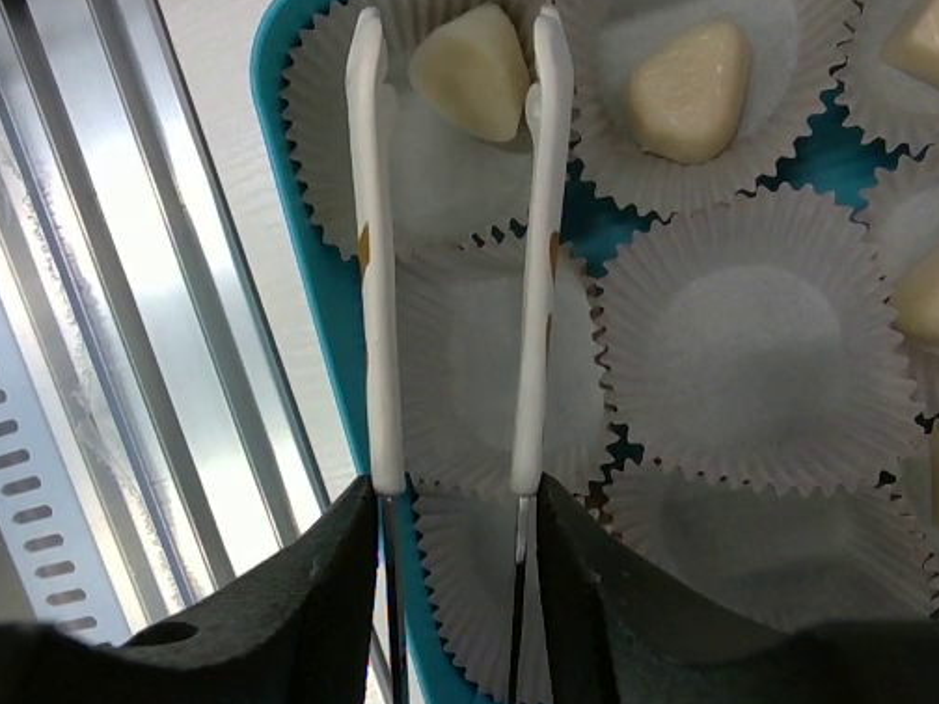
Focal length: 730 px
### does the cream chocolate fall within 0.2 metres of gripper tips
yes

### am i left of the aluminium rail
no

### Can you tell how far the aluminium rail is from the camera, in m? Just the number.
0.24

